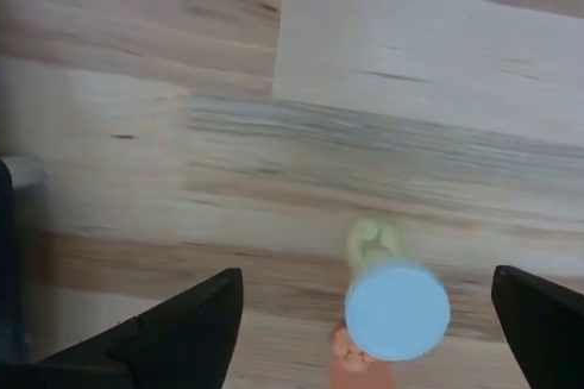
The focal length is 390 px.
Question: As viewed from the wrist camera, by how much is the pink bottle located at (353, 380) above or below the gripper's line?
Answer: Down: 46 mm.

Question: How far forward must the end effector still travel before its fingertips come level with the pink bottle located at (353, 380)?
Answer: Roughly 13 mm.

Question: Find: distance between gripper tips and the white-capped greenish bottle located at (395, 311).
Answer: Roughly 14 mm.

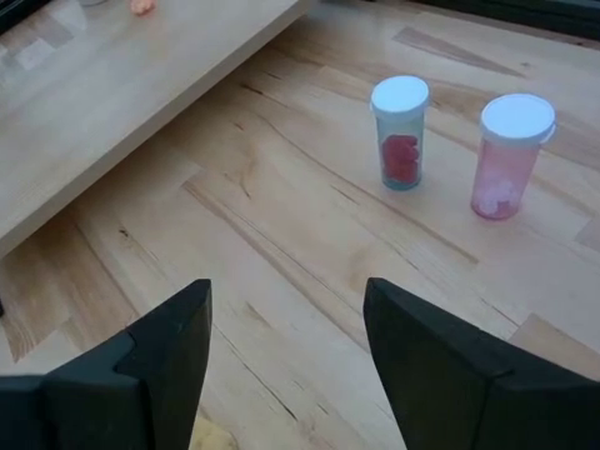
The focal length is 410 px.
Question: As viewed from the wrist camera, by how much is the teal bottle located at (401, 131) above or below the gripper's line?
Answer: Up: 28 mm.

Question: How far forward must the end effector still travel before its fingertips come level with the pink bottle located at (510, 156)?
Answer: Roughly 79 mm.

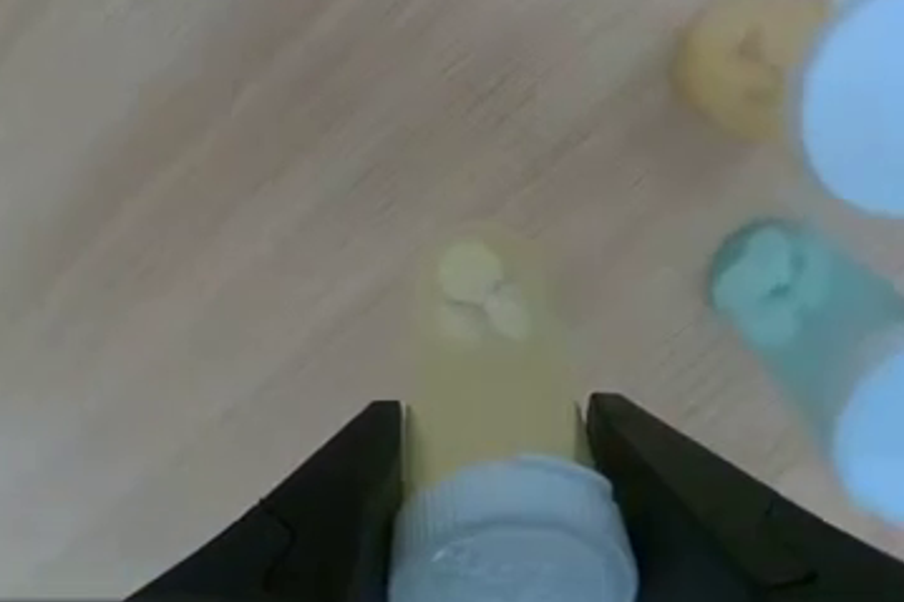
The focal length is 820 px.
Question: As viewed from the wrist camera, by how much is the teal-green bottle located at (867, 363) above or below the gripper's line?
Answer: Up: 12 mm.

